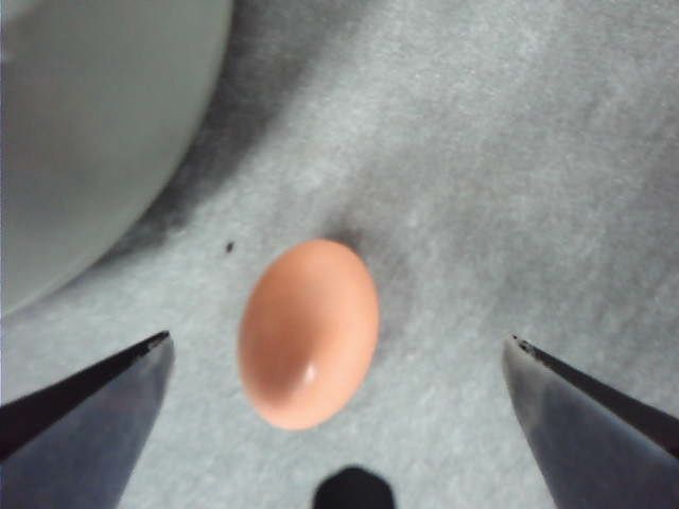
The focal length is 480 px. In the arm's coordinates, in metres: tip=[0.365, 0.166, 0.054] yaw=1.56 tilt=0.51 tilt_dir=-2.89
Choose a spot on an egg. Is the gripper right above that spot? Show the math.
Egg: at (309, 334)
Where the gripper would land: (350, 343)
Gap right in the picture ≈ -0.012 m
Gap up in the picture ≈ 0.003 m
Picture right, in the arm's axes = (cos(yaw), sin(yaw)) = (cos(1.56), sin(1.56)) = (0.011, 1.000)
Picture up, in the arm's axes = (-sin(yaw), cos(yaw)) = (-1.000, 0.011)
Move = gap right * picture right + gap up * picture up = -0.012 * (0.011, 1.000) + 0.003 * (-1.000, 0.011) = (-0.003, -0.012) m
New position = tip + move = (0.365, 0.166) + (-0.003, -0.012) = (0.362, 0.154) m
Distance to move = sqrt((-0.003)^2 + (-0.012)^2) = 0.012 m
Lined up (within 0.02 m)? 0.012 < 0.02, so yes
